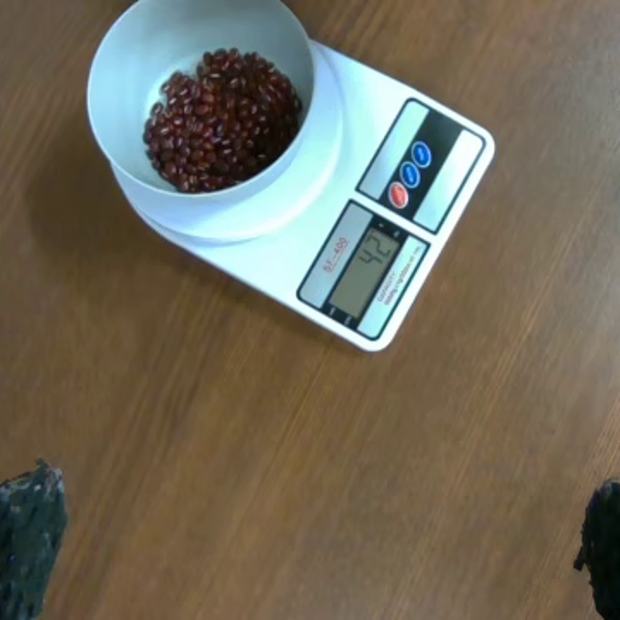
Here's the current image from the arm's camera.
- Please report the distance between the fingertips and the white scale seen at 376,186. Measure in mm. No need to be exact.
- Around 267 millimeters, I'd say.
